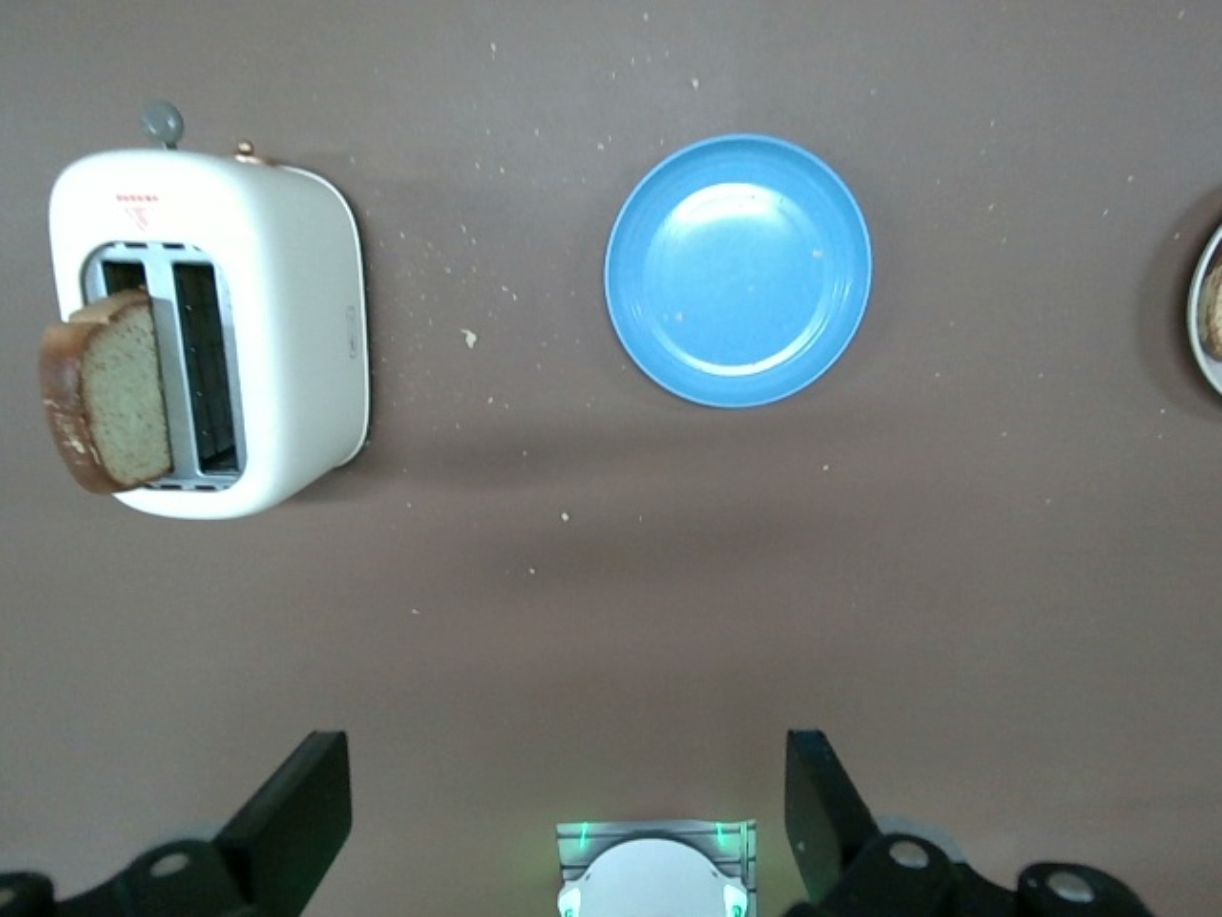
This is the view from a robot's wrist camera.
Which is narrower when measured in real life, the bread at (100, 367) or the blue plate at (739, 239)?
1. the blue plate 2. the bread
2
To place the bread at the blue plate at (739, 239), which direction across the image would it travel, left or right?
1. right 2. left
1
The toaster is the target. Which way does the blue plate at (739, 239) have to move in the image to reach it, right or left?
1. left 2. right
1
